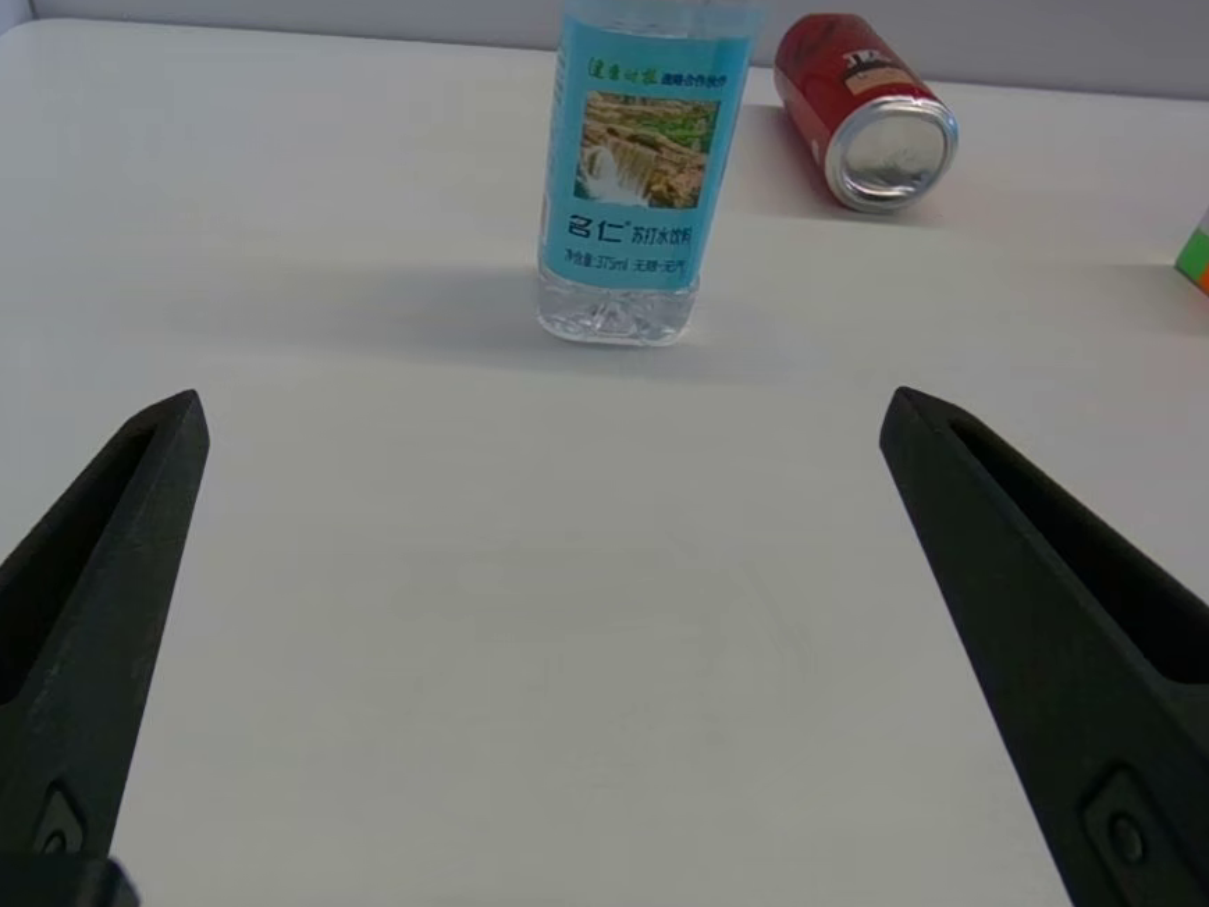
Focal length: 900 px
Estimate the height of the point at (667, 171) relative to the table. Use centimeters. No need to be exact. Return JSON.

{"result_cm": 7}

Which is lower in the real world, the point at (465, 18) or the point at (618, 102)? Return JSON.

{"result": "point at (465, 18)"}

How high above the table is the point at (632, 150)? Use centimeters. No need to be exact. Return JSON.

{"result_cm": 7}

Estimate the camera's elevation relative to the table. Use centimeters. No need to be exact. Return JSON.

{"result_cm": 18}

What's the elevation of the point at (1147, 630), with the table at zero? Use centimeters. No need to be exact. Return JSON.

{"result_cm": 12}

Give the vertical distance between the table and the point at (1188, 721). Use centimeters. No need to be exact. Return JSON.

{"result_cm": 12}

